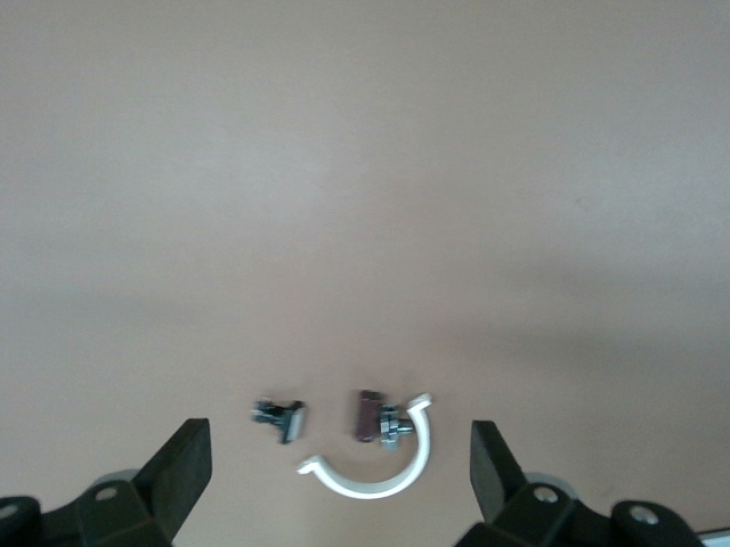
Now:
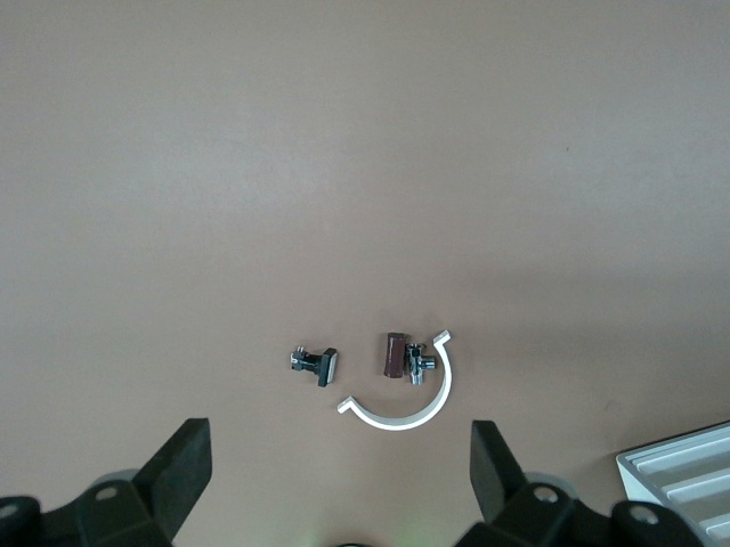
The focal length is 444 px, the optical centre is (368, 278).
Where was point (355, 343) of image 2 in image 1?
[325, 398]
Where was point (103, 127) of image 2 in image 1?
[66, 145]
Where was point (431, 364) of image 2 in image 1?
[408, 428]
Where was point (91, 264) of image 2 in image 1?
[48, 292]
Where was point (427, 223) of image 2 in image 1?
[411, 273]
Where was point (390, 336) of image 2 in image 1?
[363, 395]
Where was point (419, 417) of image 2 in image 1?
[391, 485]
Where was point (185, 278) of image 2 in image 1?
[145, 314]
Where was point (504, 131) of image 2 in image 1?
[506, 175]
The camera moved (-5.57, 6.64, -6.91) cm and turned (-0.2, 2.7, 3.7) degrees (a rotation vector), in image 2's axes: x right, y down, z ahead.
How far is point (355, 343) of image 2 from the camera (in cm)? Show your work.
Same point in image 1: (325, 398)
Lens distortion: small
With the camera's turn undone = (325, 398) rotated by (0.2, -2.7, -3.7) degrees = (312, 400)
Shift in y = 400 − 343 = 57 px
Pixels from centre = 400 − 278 = 122 px
Depth = (focal length × move down − pixels from centre × move ahead) / shift = (444 × 6.64 − 122 × (-6.91)) / 57 = (2948.16 − (-843.02)) / 57 = 3791.18 / 57 = 66.5 cm
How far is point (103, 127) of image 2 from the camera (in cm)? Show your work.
Same point in image 1: (66, 145)
Lens distortion: small
With the camera's turn undone = (66, 145) rotated by (0.2, -2.7, -3.7) degrees = (26, 160)
Shift in x = 26 − 103 = -77 px
Pixels from centre = 26 − 368 = -342 px
Depth = (focal length × move right − pixels from centre × move ahead) / shift = (444 × (-5.57) − (-342) × (-6.91)) / (-77) = (-2473.08 − 2363.22) / (-77) = -4836.3 / (-77) = 62.8 cm
